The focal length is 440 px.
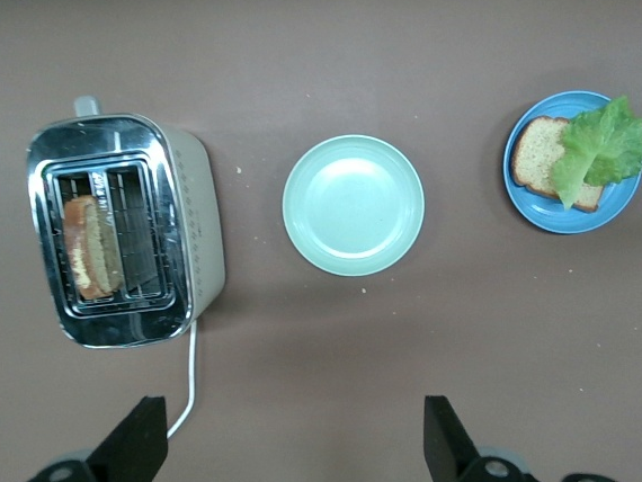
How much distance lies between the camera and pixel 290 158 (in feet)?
2.067

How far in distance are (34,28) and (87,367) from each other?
19.64 inches

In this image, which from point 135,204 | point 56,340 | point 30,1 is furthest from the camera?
point 56,340

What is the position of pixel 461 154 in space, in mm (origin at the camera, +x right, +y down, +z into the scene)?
(203, -125, 629)

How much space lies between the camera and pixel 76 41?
0.608 meters

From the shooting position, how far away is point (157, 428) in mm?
144

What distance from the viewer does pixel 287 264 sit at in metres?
0.651

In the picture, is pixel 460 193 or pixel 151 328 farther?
pixel 460 193

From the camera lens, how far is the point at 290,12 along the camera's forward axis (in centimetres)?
60.2

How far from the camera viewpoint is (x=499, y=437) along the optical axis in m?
0.689

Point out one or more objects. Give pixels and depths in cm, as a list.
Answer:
- mint-green plate [354,204]: 63.2 cm
- toaster [203,224]: 54.1 cm
- green lettuce leaf [605,144]: 58.4 cm
- blue plate [574,220]: 62.8 cm

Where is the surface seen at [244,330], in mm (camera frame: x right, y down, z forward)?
(-116, 136, 665)

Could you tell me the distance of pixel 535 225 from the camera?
0.643m

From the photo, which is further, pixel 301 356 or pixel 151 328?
pixel 301 356

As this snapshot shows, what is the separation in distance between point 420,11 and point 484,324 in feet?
1.526

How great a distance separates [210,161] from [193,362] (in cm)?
30.3

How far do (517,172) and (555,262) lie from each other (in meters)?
0.155

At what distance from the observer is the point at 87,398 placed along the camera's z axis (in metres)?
0.681
